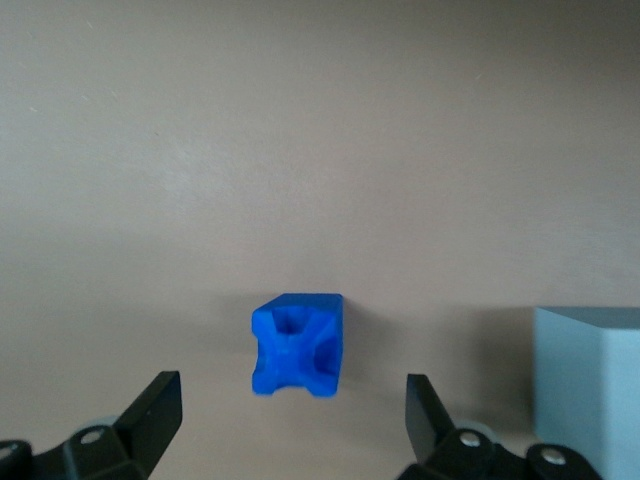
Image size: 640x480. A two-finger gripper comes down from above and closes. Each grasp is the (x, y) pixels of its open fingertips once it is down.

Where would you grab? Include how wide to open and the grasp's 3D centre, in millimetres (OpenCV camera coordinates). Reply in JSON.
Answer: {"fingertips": [[242, 341], [358, 339]], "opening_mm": 67, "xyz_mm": [-14, 57, 220]}

